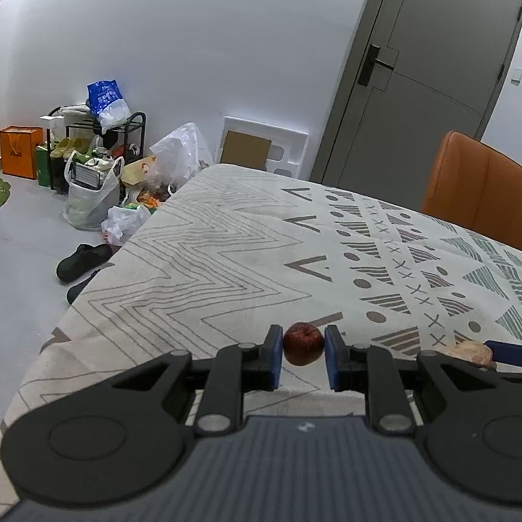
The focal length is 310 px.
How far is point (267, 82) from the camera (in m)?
1.373
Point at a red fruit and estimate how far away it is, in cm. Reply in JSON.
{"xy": [302, 340], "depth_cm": 13.7}
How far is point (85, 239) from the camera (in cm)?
121.2
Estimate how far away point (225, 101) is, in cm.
141.8
